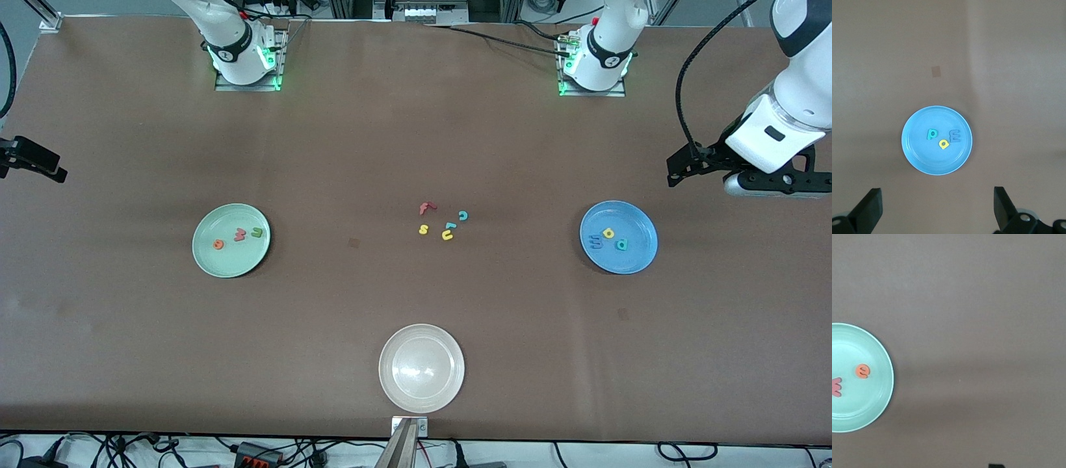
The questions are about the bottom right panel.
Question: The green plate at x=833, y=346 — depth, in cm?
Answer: 55.0 cm from the camera.

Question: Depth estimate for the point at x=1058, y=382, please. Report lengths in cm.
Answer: 60.3 cm or so.

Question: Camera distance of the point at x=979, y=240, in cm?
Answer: 56.2 cm.

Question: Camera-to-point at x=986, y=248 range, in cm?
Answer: That's 56.5 cm.

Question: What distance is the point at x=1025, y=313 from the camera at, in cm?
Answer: Estimated at 58.4 cm.

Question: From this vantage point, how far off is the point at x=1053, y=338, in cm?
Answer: I'd estimate 59.3 cm.

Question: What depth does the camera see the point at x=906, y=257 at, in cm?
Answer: That's 55.2 cm.

